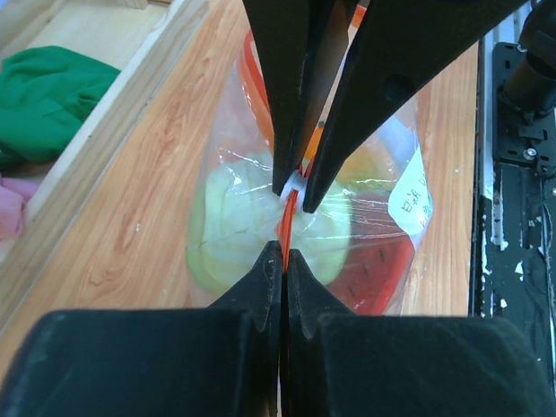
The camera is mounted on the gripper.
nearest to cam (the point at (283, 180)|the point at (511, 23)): the point at (283, 180)
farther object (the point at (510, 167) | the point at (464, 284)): the point at (510, 167)
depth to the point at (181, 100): 46 cm
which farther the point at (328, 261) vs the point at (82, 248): the point at (82, 248)
